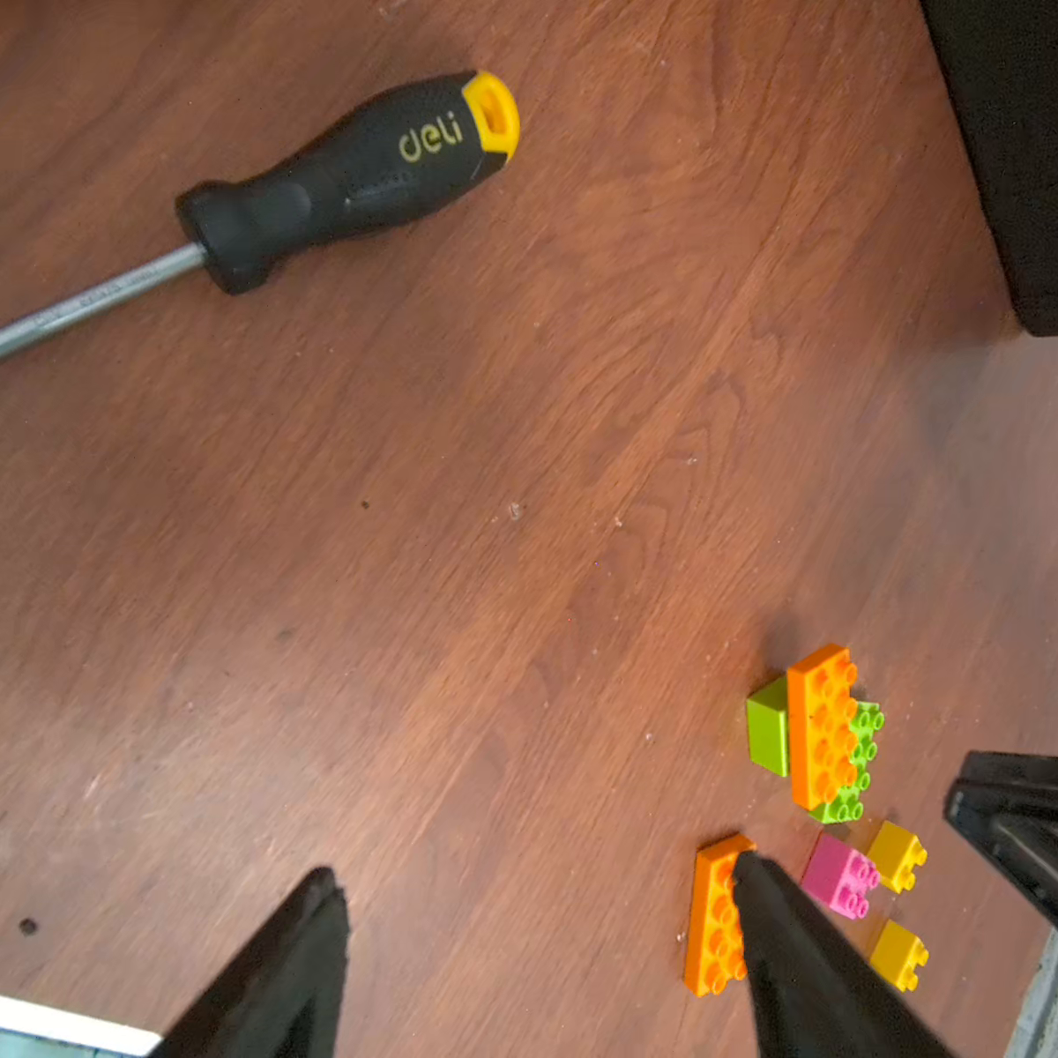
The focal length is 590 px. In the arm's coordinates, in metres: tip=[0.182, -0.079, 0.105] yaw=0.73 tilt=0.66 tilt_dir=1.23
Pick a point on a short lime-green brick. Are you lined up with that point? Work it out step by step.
Short lime-green brick: pixel (768, 729)
Where the gripper would land, going straight down: (358, 665)
Offset right in the picture ≈ 0.179 m
Offset up in the picture ≈ -0.062 m
Picture right, in the arm's axes = (cos(yaw), sin(yaw)) = (cos(0.73), sin(0.73)) = (0.745, 0.667)
Picture up, in the arm's axes = (-sin(yaw), cos(yaw)) = (-0.667, 0.745)
Move = offset right · picture right + offset up · picture up = 0.179 · (0.745, 0.667) + (-0.062) · (-0.667, 0.745) = (0.175, 0.073) m
Goal = tip + move = (0.182, -0.079) + (0.175, 0.073) = (0.357, -0.006) m
Length of the move = √(0.175² + 0.073²) = 0.190 m
Lined up (within 0.02 m)? 0.190 ≥ 0.02, so no
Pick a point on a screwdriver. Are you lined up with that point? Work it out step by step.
Screwdriver: pixel (347, 177)
Where the gripper would land, going straight down: (358, 665)
Offset right in the picture ≈ -0.003 m
Offset up in the picture ≈ 0.121 m
Picture right, in the arm's axes = (cos(yaw), sin(yaw)) = (cos(0.73), sin(0.73)) = (0.745, 0.667)
Picture up, in the arm's axes = (-sin(yaw), cos(yaw)) = (-0.667, 0.745)
Move = offset right · picture right + offset up · picture up = -0.003 · (0.745, 0.667) + 0.121 · (-0.667, 0.745) = (-0.083, 0.088) m
Goal = tip + move = (0.182, -0.079) + (-0.083, 0.088) = (0.099, 0.009) m
Length of the move = √((-0.083)² + 0.088²) = 0.121 m
Lined up (within 0.02 m)? 0.121 ≥ 0.02, so no
